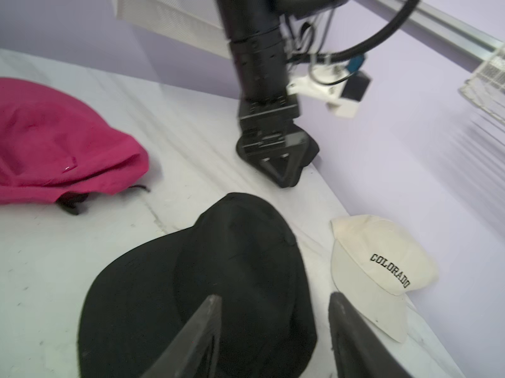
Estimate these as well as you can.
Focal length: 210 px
Report the depth value at the black cap at <204, 262>. I need it in centimeters.
=> about 21.8 cm
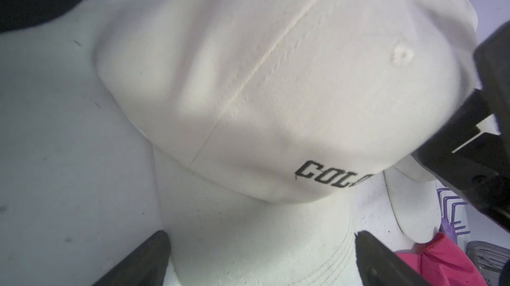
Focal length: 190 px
Report the depth value at the cream cap at <261, 86>. I need it in centimeters.
=> about 7.2 cm
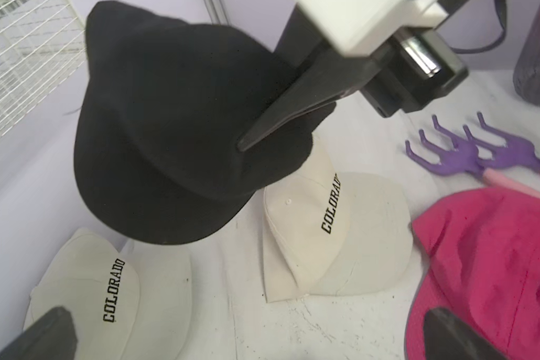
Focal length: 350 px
Report the depth value at the hanging black cap at <172, 122>. I need it in centimeters.
=> about 18.9 cm
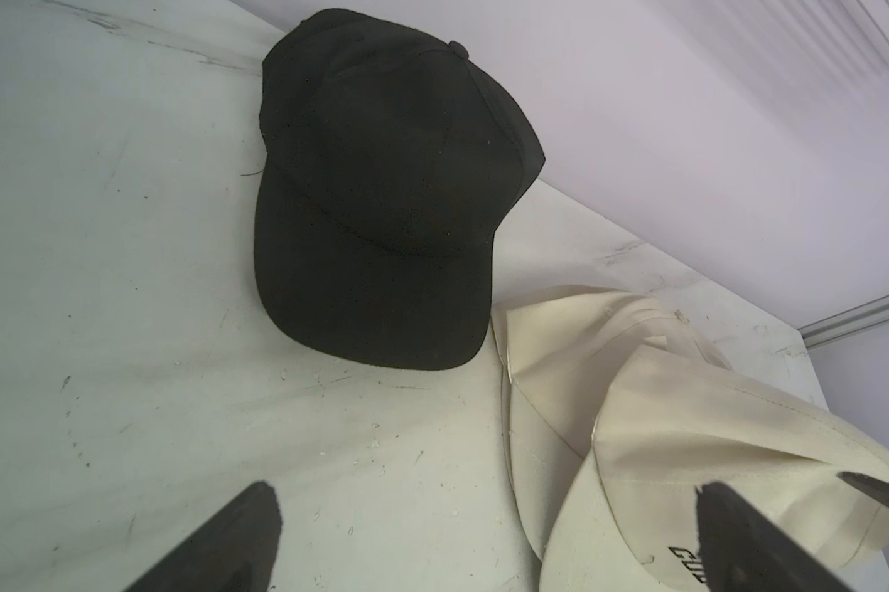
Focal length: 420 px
Report the depth value at the black cap at <383, 190>. I need it in centimeters.
=> about 27.1 cm
